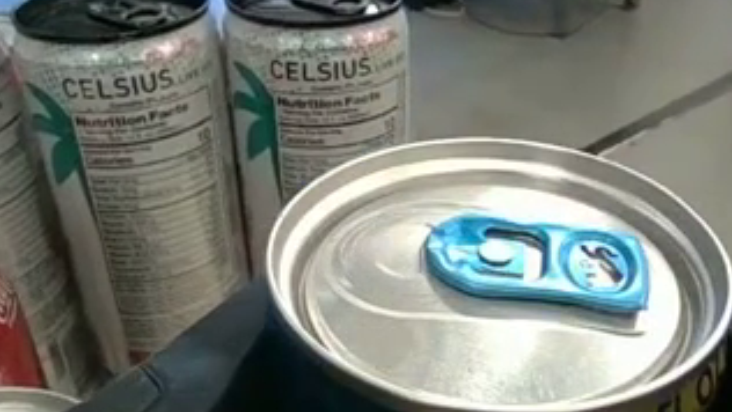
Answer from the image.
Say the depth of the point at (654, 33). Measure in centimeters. 319.1 centimeters
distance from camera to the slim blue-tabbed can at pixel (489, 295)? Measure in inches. 3.2 inches
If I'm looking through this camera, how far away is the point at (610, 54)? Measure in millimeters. 3013 millimeters
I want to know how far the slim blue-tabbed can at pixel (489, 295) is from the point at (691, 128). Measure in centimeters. 265.6 centimeters
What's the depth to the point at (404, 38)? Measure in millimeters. 224 millimeters
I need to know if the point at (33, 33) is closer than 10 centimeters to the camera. No
